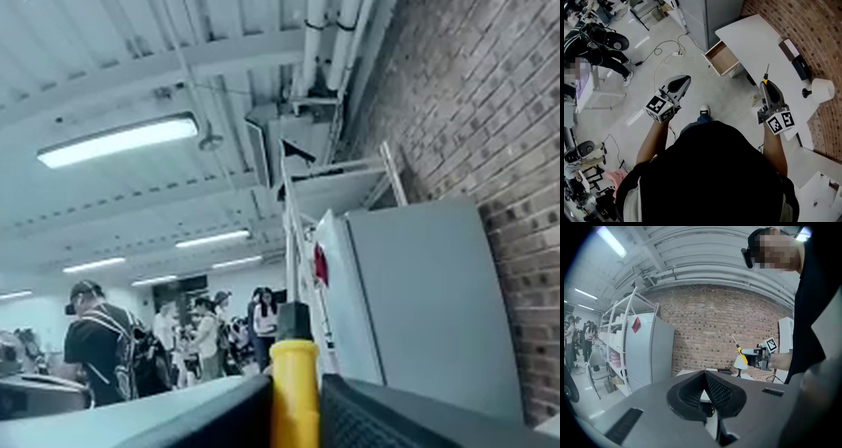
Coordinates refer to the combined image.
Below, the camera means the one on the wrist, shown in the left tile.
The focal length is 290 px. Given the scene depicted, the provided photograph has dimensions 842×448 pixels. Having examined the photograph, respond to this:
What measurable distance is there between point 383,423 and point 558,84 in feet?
3.171

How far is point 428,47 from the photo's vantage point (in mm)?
1103

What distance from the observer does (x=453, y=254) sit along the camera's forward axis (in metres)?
0.887

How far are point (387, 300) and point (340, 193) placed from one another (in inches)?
40.92

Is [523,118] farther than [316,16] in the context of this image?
No

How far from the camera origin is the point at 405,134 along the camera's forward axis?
4.933ft

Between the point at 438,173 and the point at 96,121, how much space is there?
2552 millimetres

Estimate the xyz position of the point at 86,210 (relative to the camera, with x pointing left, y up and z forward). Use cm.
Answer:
(260.0, 19.8, 361.8)

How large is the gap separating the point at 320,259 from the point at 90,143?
5.942 ft

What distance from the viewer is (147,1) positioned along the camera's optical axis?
143.0cm

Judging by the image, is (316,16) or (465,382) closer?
(465,382)

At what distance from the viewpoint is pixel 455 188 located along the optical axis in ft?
3.766

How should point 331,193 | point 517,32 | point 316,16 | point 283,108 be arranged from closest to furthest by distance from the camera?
1. point 517,32
2. point 316,16
3. point 331,193
4. point 283,108

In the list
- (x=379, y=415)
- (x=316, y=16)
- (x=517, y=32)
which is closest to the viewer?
(x=379, y=415)

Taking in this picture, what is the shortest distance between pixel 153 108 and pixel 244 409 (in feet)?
8.504

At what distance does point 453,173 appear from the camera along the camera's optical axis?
3.738ft

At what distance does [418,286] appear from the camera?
2.820 feet

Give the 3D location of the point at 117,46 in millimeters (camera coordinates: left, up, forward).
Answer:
(1070, 1156, 1653)

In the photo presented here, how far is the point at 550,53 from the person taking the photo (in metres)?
0.542

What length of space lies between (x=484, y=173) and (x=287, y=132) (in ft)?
5.567

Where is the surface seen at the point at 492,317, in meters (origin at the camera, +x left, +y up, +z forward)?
(-0.727, -0.321, 0.827)

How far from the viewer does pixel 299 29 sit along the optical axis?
180.0 centimetres

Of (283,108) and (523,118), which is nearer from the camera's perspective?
(523,118)
